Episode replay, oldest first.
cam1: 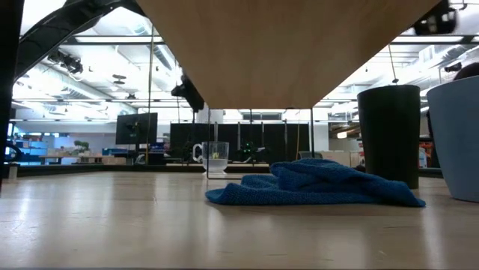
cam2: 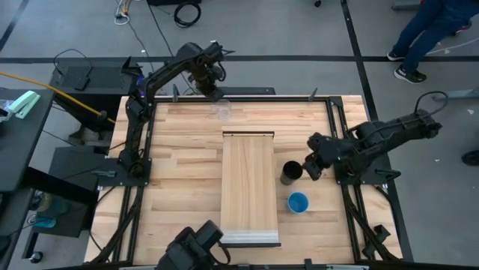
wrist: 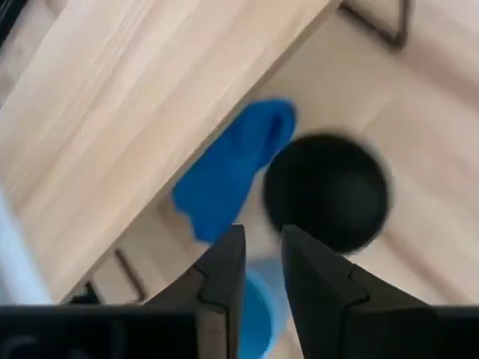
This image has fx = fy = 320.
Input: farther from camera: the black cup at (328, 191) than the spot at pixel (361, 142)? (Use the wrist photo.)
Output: No
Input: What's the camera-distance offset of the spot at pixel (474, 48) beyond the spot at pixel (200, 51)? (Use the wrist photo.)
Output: 2.3 inches
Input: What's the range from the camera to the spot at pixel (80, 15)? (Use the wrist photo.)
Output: 10.8 inches
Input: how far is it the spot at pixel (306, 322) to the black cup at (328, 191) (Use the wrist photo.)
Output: 4.6 inches
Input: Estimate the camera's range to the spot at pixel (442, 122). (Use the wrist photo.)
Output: 11.1 inches
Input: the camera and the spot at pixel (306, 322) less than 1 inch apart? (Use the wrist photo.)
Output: No
